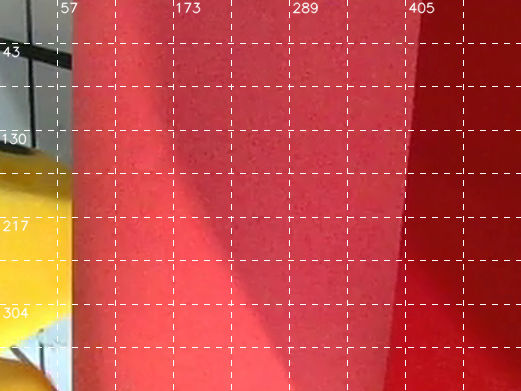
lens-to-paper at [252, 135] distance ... 0.10 meters
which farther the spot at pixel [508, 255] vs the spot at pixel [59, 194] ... The spot at pixel [59, 194]
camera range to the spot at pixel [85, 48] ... 0.11 meters
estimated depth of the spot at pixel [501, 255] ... 0.09 meters
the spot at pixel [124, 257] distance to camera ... 0.12 meters
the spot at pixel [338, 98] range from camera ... 0.09 meters
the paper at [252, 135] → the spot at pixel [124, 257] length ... 0.03 meters
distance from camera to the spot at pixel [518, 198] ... 0.08 meters
